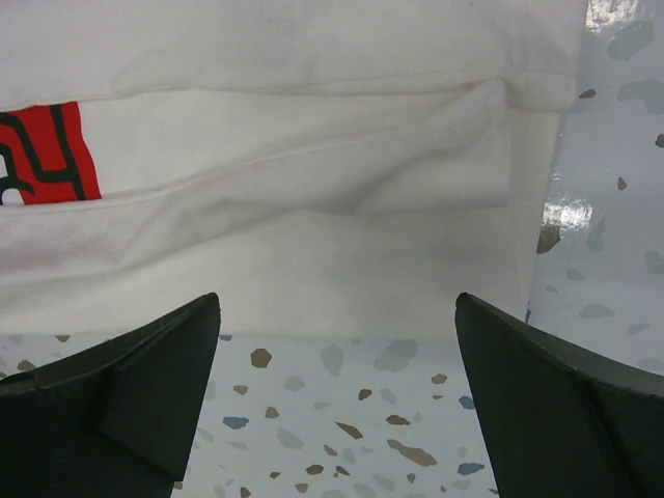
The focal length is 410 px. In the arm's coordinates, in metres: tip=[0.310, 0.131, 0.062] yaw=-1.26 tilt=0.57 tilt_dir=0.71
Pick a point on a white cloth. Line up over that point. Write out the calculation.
White cloth: at (339, 215)
Spot straight below the gripper: (364, 255)
Gap right in the image ≈ -0.012 m
Gap up in the image ≈ 0.019 m
Image right, in the arm's axes = (cos(yaw), sin(yaw)) = (cos(-1.26), sin(-1.26)) = (0.306, -0.952)
Image up, in the arm's axes = (-sin(yaw), cos(yaw)) = (0.952, 0.306)
Move = gap right × image right + gap up × image up = -0.012 × (0.306, -0.952) + 0.019 × (0.952, 0.306) = (0.014, 0.017) m
Goal = tip + move = (0.310, 0.131) + (0.014, 0.017) = (0.324, 0.148) m
Distance to move = √(0.014² + 0.017²) = 0.022 m
Lined up already (within 0.02 m)? 0.022 ≥ 0.02, so no
